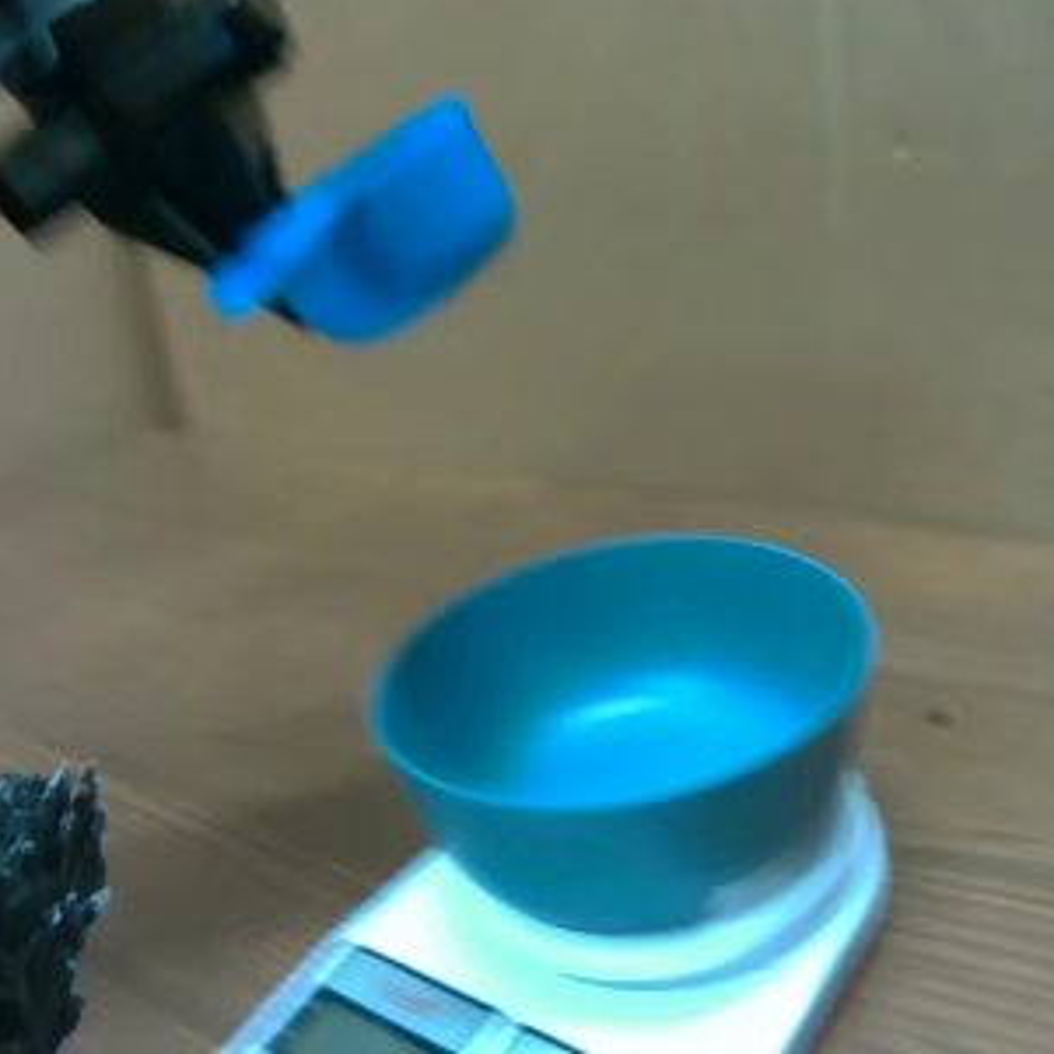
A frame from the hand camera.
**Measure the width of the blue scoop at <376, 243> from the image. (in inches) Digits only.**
2.1

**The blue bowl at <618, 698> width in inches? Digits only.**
6.3

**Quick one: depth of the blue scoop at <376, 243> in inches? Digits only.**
13.5

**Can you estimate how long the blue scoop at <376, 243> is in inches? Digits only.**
3.2

